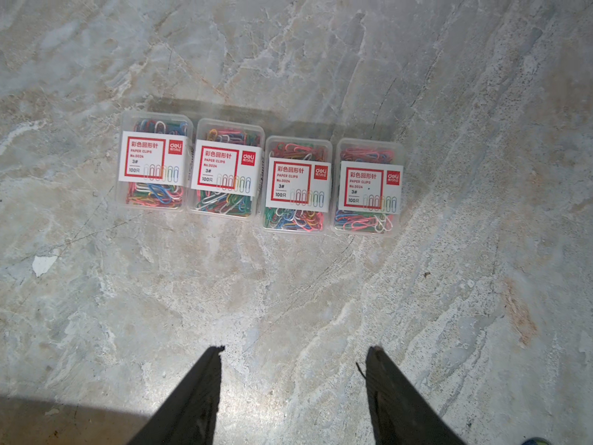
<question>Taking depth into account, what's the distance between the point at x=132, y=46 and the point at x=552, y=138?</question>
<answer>They're about 37.5 cm apart.</answer>
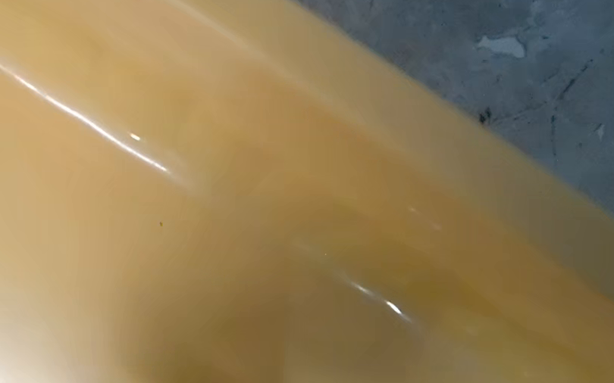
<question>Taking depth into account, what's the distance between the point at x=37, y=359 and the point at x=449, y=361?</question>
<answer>They're about 10.6 cm apart.</answer>
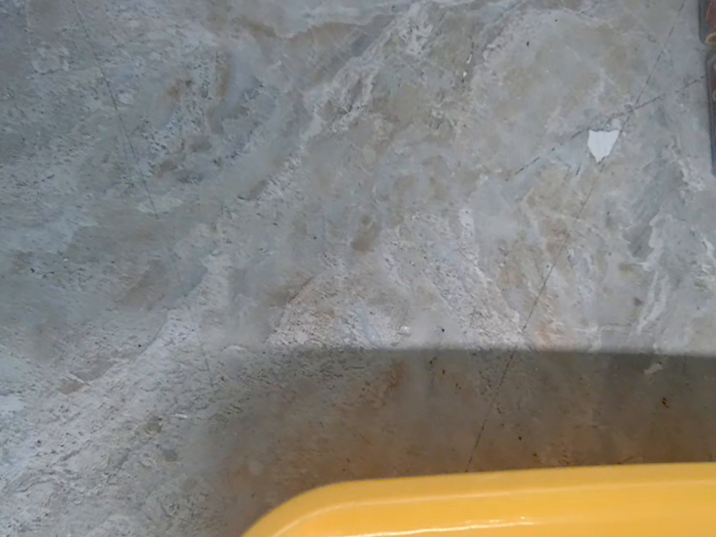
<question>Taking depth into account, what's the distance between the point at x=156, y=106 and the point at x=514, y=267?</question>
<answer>They're about 17.4 cm apart.</answer>
